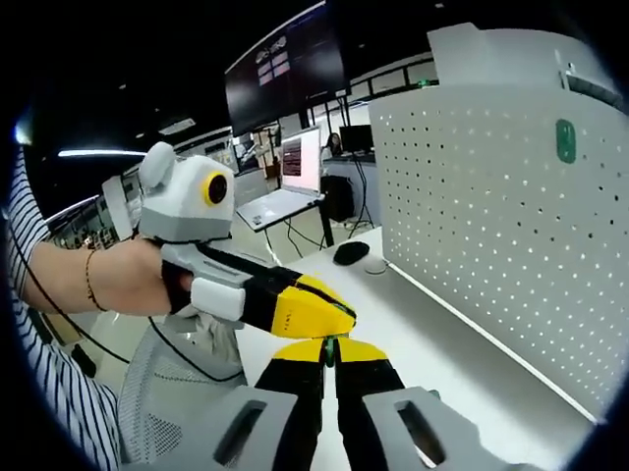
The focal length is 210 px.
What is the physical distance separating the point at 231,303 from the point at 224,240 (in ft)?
0.283

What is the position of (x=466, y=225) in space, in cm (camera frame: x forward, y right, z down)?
(25.3, 20.2, -2.4)

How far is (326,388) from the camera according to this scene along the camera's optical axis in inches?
9.91

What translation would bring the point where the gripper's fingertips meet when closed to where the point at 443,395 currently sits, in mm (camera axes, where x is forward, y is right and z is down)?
(68, 152, 161)

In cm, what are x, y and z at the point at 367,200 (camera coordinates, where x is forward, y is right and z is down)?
(251.5, 49.6, -50.8)

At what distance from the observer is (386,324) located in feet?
1.120

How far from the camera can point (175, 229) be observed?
0.108 meters

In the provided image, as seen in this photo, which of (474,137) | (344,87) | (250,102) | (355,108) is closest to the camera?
(474,137)

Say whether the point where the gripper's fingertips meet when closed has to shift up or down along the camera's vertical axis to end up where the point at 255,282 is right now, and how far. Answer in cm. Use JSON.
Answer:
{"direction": "up", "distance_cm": 3.2}

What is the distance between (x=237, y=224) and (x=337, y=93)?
3.369 metres

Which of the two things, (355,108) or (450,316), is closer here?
(450,316)

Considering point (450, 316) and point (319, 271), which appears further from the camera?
point (319, 271)

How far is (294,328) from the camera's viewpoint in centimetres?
11.1

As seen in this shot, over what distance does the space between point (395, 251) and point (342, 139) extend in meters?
2.648

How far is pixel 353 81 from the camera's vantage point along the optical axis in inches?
152.71

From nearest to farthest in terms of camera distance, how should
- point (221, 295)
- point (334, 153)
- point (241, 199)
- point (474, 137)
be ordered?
point (221, 295)
point (474, 137)
point (334, 153)
point (241, 199)

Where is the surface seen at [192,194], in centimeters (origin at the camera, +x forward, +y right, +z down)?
(11.6, -9.1, -3.2)

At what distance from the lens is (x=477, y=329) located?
0.271 m

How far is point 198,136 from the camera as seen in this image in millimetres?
4734

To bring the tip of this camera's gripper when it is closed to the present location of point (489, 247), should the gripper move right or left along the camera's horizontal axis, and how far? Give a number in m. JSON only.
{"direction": "right", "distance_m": 0.214}

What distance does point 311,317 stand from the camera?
0.370 feet

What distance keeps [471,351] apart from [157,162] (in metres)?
0.445

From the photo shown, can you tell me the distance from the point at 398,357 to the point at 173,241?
1.070 ft

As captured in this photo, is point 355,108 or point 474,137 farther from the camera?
point 355,108

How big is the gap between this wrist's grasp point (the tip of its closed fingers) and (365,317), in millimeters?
260

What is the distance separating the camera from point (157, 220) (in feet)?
0.342

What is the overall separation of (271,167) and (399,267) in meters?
4.624
